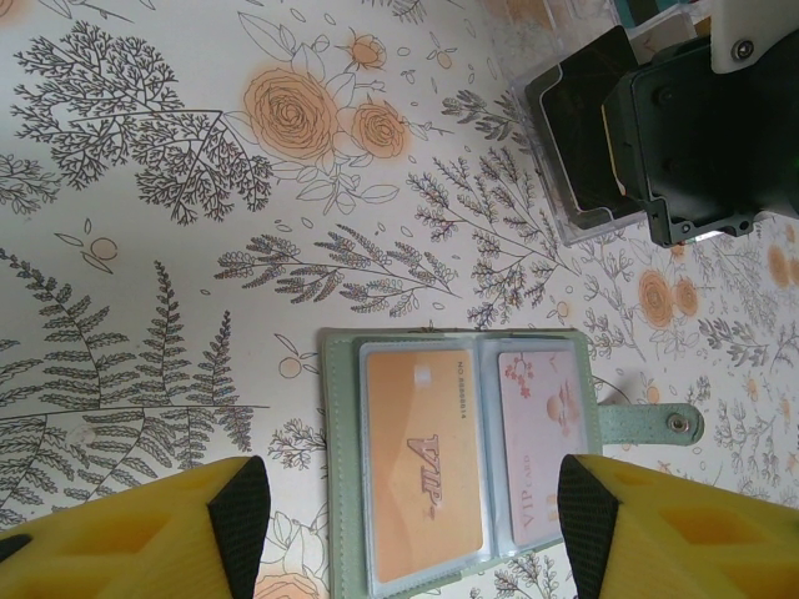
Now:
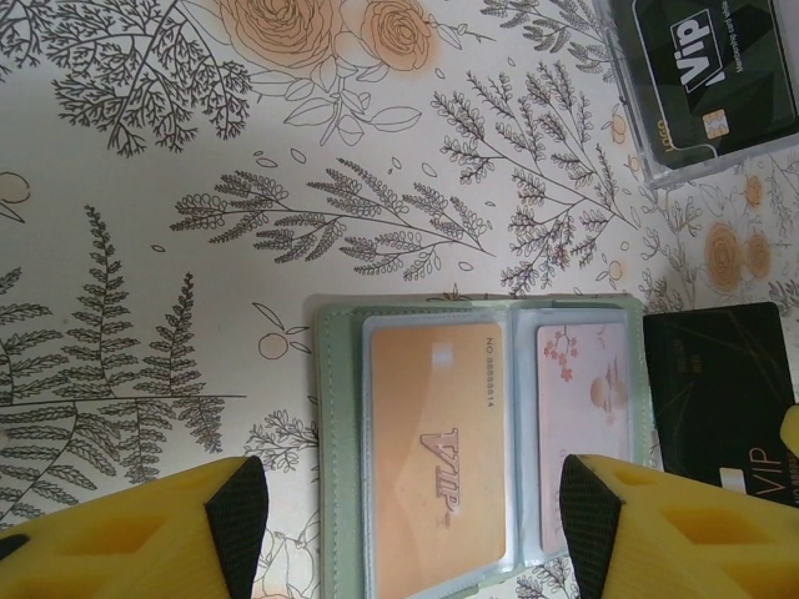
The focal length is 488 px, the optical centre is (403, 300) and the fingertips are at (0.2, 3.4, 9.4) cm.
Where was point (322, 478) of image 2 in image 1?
[330, 475]
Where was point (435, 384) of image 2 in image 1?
[417, 399]
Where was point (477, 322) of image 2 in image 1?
[449, 349]
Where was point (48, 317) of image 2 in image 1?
[126, 343]
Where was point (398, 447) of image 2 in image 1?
[390, 449]
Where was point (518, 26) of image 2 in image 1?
[471, 122]
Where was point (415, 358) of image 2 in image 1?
[400, 377]
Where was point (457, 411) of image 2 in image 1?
[436, 421]
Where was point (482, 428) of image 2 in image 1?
[458, 436]
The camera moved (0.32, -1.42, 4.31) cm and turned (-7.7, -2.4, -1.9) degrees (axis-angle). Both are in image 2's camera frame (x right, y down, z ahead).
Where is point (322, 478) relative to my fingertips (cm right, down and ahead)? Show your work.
Match in image 1: (330, 475)
Lens distortion: small
With the camera's turn undone = (330, 475) rotated by (7.7, 2.4, 1.9) degrees = (349, 401)
Disparity in y = 401 − 478 = -77 px
Pixels from centre = 401 − 300 = 101 px
Depth = (focal length × move down − pixels from centre × move ahead) ÷ disparity = (488 × (-1.42) − 101 × 4.31) ÷ (-77) = (-692.96 − 435.31) ÷ (-77) = -1128.27 ÷ (-77) = 14.7 cm
Right of the camera = (x − centre x) × depth ÷ focal length = (322 − 403) × 14.7 ÷ 488 = -2.4 cm
Down from the camera = (y − centre y) × depth ÷ focal length = (478 − 300) × 14.7 ÷ 488 = 5.4 cm
From the fingertips = (right, down, depth) − fingertips = (-2.4, 5.4, 14.7) − (0.2, 3.4, 9.4) = (-2.6, 2.0, 5.3) cm
Between the fingers? no
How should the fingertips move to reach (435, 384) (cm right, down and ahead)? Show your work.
Match in image 1: (417, 399)
Lens distortion: small
With the camera's turn undone = (417, 399) rotated by (7.7, 2.4, 1.9) degrees = (435, 333)
Disparity in y = 333 − 384 = -51 px
Pixels from centre = 333 − 300 = 33 px
Depth = (focal length × move down − pixels from centre × move ahead) ÷ disparity = (488 × (-1.42) − 33 × 4.31) ÷ (-51) = (-692.96 − 142.23) ÷ (-51) = -835.19 ÷ (-51) = 16.4 cm
Right of the camera = (x − centre x) × depth ÷ focal length = (435 − 403) × 16.4 ÷ 488 = 1.1 cm
Down from the camera = (y − centre y) × depth ÷ focal length = (384 − 300) × 16.4 ÷ 488 = 2.8 cm
From the fingertips = (right, down, depth) − fingertips = (1.1, 2.8, 16.4) − (0.2, 3.4, 9.4) = (0.9, -0.6, 7.0) cm
Between the fingers? no
